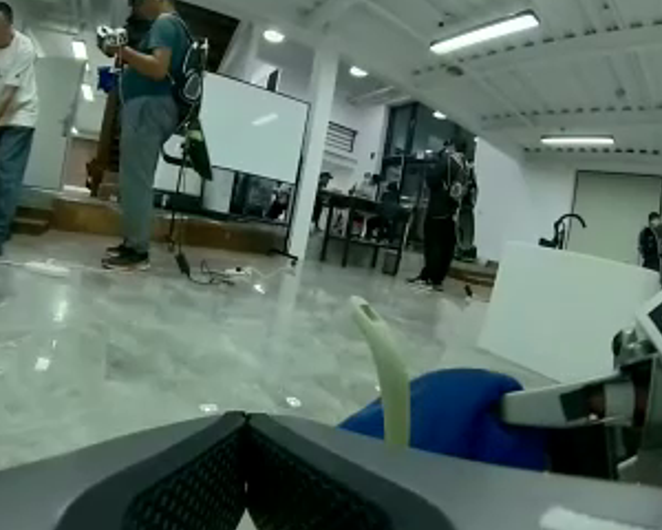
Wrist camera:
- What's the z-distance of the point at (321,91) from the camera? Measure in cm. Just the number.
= 295.5
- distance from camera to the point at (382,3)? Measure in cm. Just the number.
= 233.8
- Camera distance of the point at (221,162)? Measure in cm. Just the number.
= 240.0
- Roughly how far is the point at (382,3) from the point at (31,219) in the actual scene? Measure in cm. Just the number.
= 318.8
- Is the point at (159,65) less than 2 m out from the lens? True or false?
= true
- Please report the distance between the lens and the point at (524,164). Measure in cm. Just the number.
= 422.5
